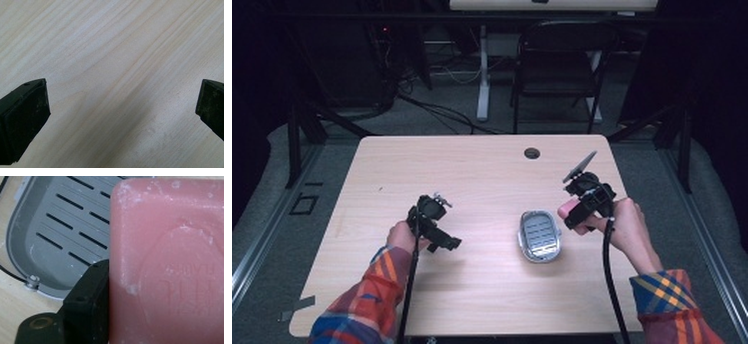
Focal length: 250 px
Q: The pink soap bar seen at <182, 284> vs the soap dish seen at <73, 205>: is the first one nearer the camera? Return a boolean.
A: True
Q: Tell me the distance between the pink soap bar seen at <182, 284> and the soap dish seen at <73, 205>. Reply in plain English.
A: The actual distance between the pink soap bar seen at <182, 284> and the soap dish seen at <73, 205> is close to 13 centimeters.
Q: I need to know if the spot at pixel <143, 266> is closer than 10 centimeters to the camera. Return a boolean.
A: True
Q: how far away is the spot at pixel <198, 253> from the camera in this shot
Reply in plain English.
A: Relative to the camera, the spot at pixel <198, 253> sits at a depth of 7 centimeters.
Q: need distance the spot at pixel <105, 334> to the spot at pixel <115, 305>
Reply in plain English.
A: The Euclidean distance from the spot at pixel <105, 334> to the spot at pixel <115, 305> measures 1 centimeter.
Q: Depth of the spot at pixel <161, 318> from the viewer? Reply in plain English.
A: The depth at the spot at pixel <161, 318> is 8 centimeters.
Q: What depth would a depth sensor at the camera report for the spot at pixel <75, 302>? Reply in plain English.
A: The distance between the lens and the spot at pixel <75, 302> is 7 centimeters.
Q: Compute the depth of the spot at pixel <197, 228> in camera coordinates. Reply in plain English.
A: The distance between the lens and the spot at pixel <197, 228> is 7 centimeters.
